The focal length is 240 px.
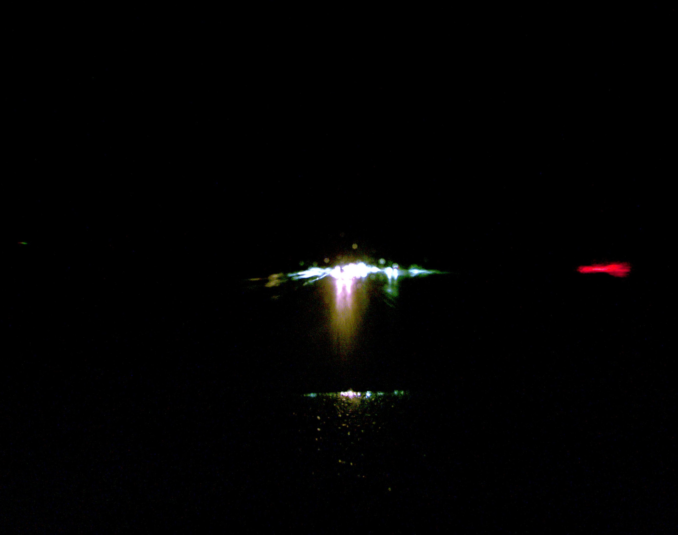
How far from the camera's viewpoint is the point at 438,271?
3643 centimetres

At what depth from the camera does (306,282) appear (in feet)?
101

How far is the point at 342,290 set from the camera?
57.0 ft

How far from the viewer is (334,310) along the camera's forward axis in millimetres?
9325

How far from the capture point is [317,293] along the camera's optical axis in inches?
618

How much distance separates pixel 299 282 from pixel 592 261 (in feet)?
103

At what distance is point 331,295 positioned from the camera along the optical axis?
576 inches

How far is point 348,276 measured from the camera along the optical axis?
3624 cm

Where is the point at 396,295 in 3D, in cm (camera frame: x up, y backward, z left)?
(-142, -1327, -314)

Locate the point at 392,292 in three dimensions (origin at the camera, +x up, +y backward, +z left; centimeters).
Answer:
(-142, -1475, -324)

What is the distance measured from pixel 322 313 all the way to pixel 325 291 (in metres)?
8.60

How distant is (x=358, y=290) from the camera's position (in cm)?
1690

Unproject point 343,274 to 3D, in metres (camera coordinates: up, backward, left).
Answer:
(-0.63, -33.99, -0.39)

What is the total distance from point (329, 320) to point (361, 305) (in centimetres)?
301

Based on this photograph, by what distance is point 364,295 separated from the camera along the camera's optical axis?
13857mm
